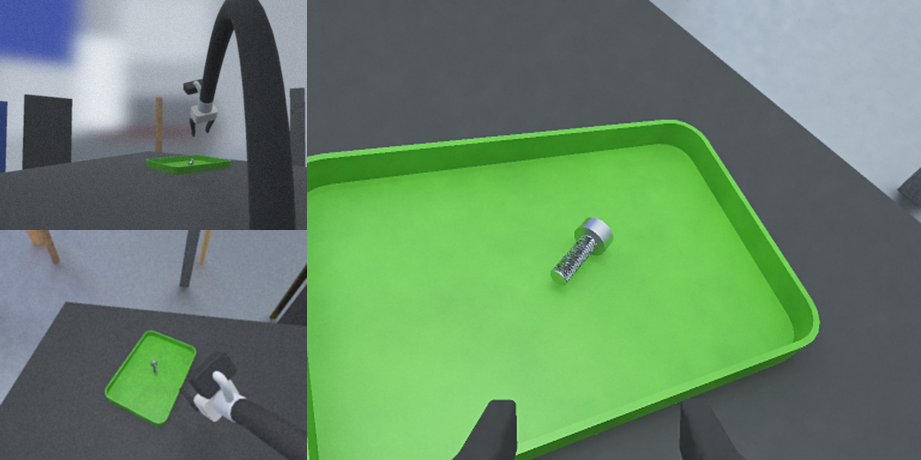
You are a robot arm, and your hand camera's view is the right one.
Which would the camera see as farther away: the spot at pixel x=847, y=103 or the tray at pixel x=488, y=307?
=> The spot at pixel x=847, y=103 is the farther one.
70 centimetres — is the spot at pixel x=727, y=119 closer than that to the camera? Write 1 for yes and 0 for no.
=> 1
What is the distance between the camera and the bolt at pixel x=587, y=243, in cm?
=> Roughly 31.1 centimetres from the viewpoint.
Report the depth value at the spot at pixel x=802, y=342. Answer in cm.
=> The depth is 30.2 centimetres.
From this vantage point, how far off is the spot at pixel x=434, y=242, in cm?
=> It's about 30.2 centimetres away.
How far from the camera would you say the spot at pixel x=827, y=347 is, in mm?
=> The camera is 336 millimetres from the spot at pixel x=827, y=347.
